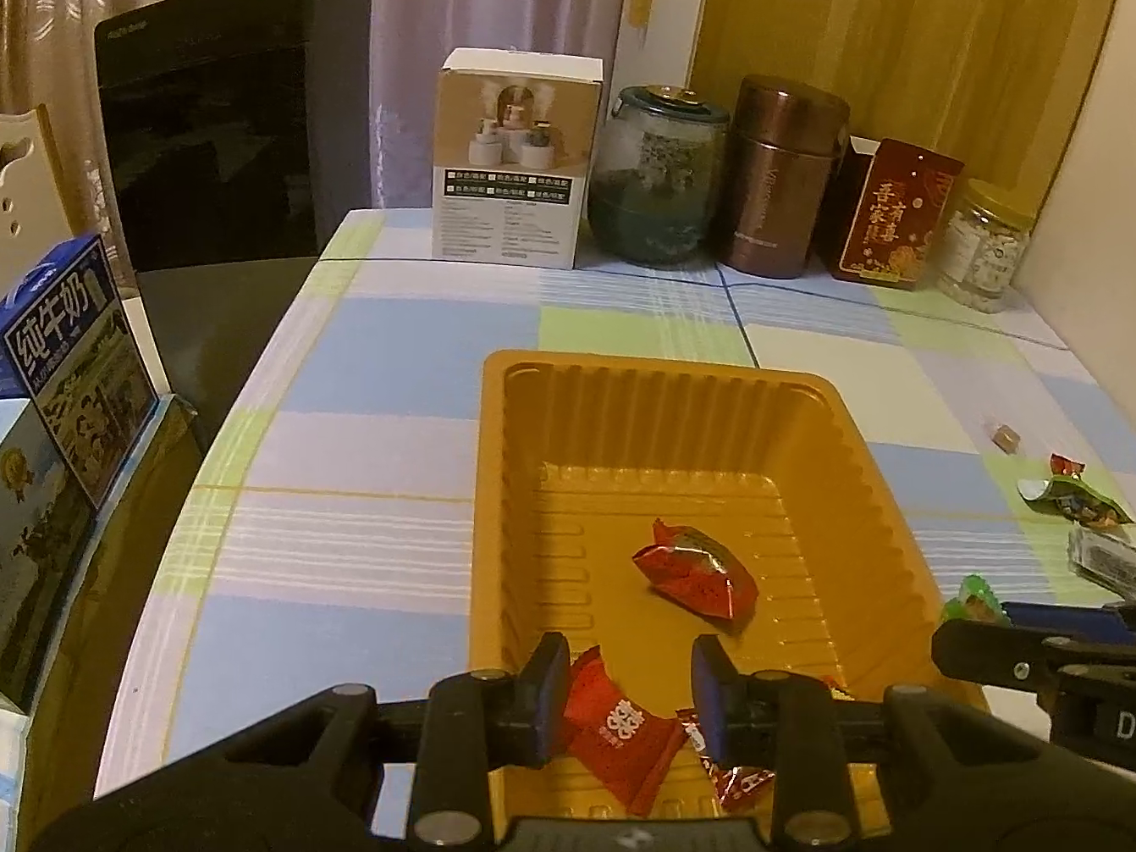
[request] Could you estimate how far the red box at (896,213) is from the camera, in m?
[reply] ~0.571 meters.
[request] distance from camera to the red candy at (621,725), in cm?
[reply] ~24.4 centimeters.
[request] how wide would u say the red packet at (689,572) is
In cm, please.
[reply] ~3.6 centimeters.
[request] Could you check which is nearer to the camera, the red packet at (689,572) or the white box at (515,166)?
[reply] The red packet.
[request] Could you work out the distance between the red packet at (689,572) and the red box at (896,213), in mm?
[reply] ~490 millimeters.
